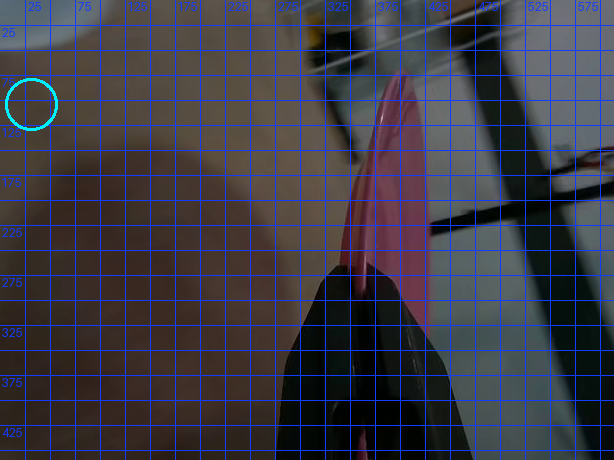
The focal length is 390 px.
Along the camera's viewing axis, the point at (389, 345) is 2.8 in out.
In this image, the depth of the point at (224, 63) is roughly 14.0 in.
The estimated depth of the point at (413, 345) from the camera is 2.8 in.
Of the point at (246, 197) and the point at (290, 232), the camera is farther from the point at (290, 232).
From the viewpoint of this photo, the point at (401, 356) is 2.7 in away.
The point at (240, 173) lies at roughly 12.8 in from the camera.
